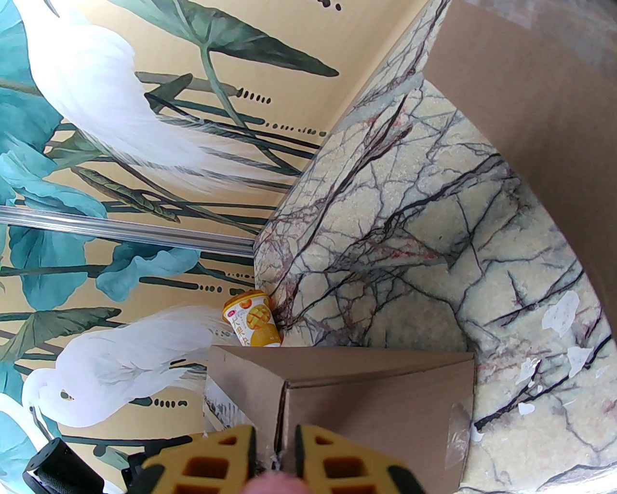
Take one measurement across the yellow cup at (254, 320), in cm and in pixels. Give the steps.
Real size ≈ 7.4 cm
Endpoints: (233, 327), (271, 316)
Size in pixels = √((271 - 233)² + (327 - 316)²) = 40 px
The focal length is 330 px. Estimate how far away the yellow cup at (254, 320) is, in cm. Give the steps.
Distance = focal length × real size / size in pixels = 330 × 7.4 / 40 = 61.0 cm
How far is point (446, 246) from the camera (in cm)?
26.7
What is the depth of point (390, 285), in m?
0.334
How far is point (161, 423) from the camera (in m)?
0.589
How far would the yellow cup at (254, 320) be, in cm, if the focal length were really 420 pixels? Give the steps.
Distance = focal length × real size / size in pixels = 420 × 7.4 / 40 = 77.7 cm
